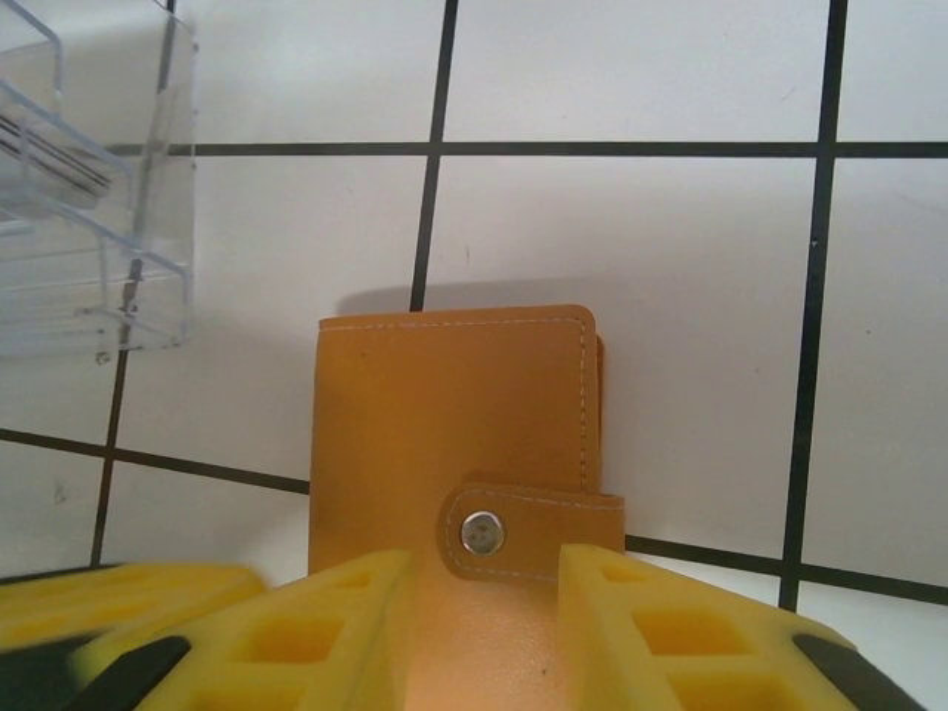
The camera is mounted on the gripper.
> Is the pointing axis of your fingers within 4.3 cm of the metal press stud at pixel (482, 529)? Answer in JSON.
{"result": true}
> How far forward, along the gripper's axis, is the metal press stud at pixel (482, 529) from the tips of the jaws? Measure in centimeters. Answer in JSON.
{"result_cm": 3.2}
